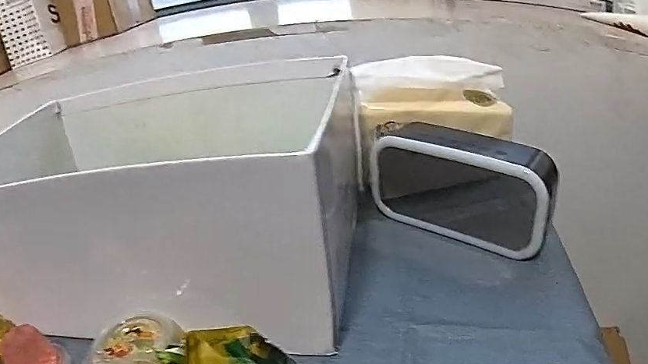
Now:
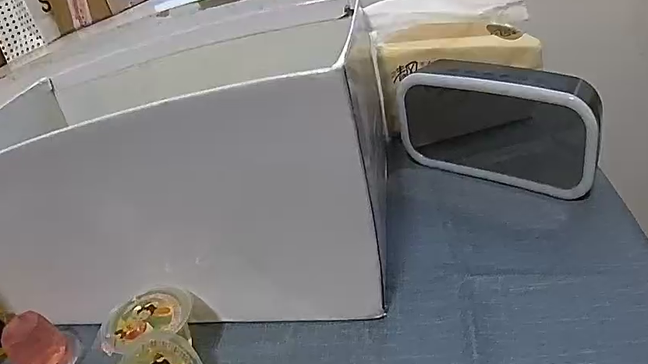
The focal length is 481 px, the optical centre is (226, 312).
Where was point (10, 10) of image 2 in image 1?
[20, 18]
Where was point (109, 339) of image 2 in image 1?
[99, 355]
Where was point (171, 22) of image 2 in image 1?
[173, 54]
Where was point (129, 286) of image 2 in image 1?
[119, 310]
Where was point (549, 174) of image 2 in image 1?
[501, 234]
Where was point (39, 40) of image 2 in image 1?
[45, 50]
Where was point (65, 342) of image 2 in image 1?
[56, 353]
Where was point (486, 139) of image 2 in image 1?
[446, 199]
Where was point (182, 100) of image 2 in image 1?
[178, 164]
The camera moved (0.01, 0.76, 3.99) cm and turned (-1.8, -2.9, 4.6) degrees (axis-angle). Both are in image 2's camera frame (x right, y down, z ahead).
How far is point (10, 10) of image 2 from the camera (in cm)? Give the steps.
In image 1: (20, 18)
Lens distortion: too large to triangulate
Depth ≈ 73.5 cm
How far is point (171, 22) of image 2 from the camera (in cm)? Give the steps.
In image 1: (173, 54)
Lens distortion: too large to triangulate
Depth ≈ 48.4 cm
